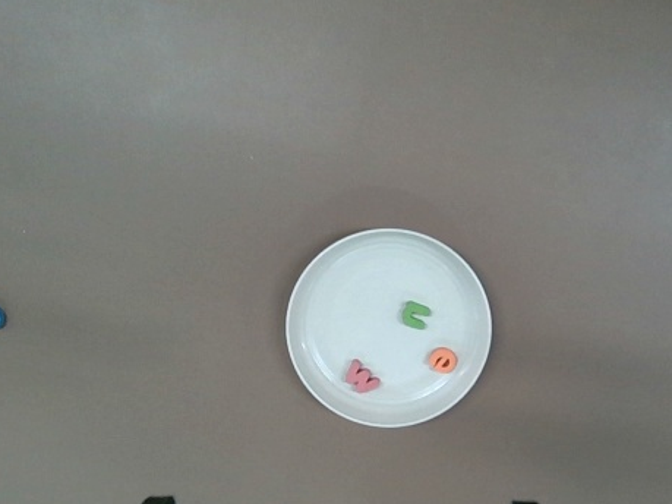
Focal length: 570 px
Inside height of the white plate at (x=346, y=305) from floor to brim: 0.017 meters
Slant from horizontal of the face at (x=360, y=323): 2°
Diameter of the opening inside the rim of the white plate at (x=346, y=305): 0.188 meters
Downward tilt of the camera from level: 81°
